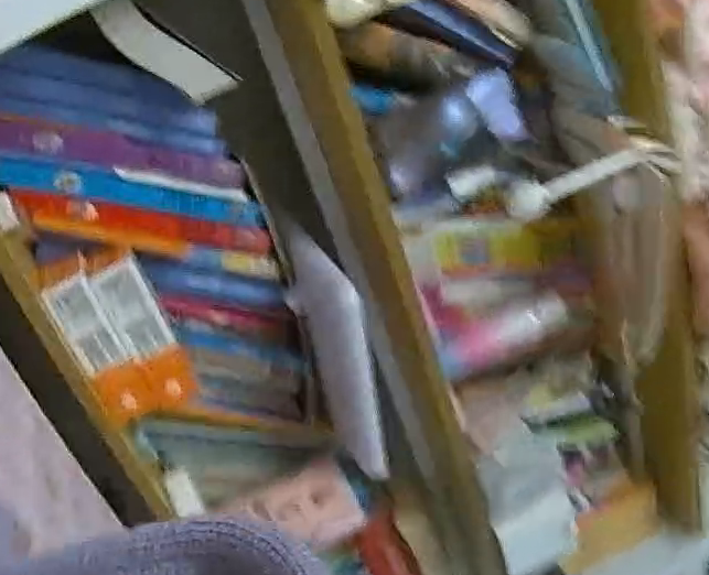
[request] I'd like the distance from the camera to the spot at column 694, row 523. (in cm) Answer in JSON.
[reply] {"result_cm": 101.8}
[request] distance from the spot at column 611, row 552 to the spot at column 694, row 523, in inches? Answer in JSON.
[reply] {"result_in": 4.8}
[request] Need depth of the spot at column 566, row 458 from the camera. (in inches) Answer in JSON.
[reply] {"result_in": 34.2}
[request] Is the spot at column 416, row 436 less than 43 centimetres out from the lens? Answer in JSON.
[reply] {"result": false}
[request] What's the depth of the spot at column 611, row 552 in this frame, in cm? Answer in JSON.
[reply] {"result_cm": 105.6}
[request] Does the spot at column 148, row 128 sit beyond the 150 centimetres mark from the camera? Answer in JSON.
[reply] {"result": false}
